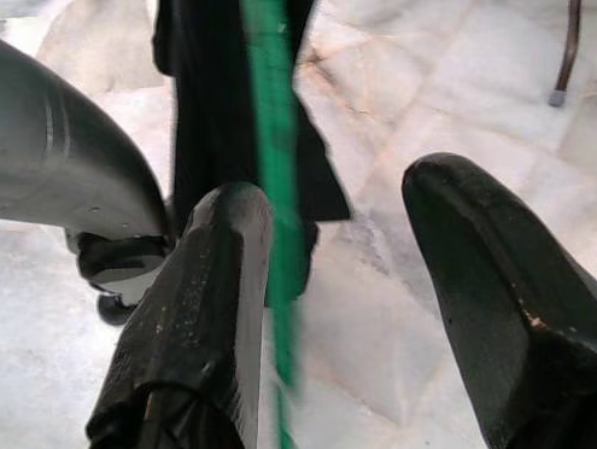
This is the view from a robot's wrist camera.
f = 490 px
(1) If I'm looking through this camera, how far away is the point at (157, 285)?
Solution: 69 mm
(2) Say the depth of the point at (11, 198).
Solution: 274 mm
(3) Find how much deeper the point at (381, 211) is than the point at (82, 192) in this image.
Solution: 537 mm
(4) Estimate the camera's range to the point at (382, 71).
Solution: 974 mm
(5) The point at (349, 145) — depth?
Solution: 901 mm
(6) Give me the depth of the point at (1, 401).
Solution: 695 mm
